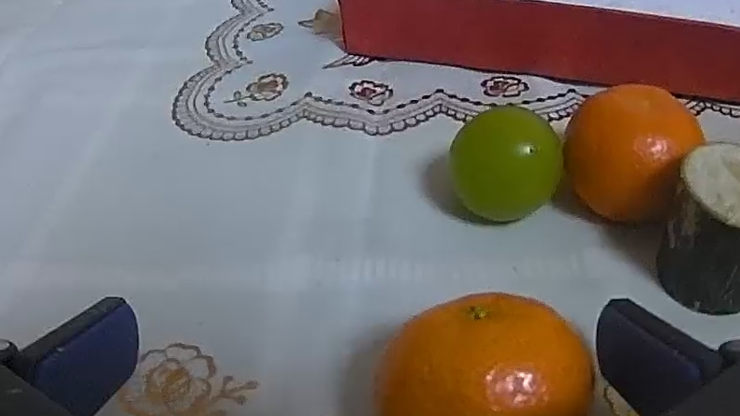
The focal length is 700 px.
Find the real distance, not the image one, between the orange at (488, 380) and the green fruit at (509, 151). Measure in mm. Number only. 84
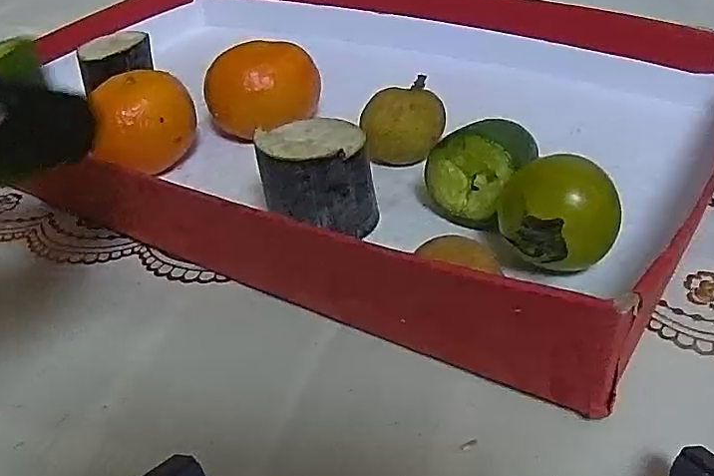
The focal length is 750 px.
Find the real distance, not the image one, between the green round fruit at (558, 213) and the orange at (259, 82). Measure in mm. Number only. 135
